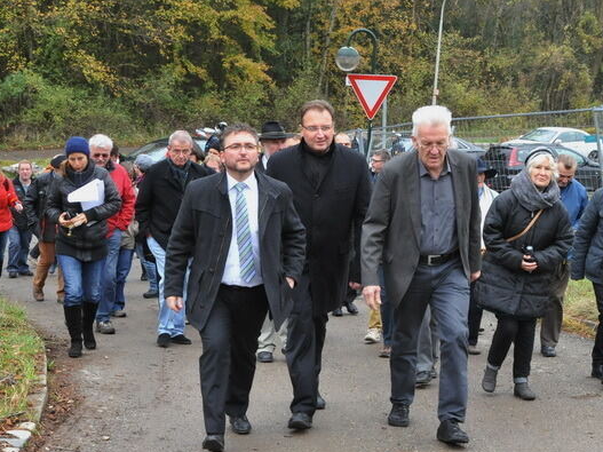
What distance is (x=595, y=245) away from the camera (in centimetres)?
812

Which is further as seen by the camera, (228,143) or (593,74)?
(593,74)

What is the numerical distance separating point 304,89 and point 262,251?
4195 centimetres

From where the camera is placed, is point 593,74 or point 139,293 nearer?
point 139,293

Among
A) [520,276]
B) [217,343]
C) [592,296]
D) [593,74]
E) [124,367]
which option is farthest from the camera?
[593,74]

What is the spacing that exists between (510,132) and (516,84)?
144ft

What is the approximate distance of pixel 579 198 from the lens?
9492 millimetres

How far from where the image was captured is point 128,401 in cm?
770

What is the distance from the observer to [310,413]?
6675mm

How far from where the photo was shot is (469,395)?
763cm

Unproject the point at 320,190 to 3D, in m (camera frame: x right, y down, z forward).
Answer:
(0.13, -0.23, 6.87)

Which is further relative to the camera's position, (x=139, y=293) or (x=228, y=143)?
(x=139, y=293)

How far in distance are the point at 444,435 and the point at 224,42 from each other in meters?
41.6

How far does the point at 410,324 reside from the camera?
21.5 feet

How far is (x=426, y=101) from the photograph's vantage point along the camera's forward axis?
49835mm

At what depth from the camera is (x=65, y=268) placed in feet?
29.4

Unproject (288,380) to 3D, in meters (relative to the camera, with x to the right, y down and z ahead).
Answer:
(-0.10, 1.21, 8.23)

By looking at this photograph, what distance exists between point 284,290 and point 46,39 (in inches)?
1483

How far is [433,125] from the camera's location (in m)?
6.33

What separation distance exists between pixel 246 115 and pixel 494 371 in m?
39.5

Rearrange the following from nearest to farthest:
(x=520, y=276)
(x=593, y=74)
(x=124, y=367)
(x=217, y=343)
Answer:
(x=217, y=343)
(x=520, y=276)
(x=124, y=367)
(x=593, y=74)

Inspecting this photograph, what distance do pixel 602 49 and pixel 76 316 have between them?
52847 millimetres

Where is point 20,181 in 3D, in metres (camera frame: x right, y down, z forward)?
(-4.15, -0.66, 15.53)
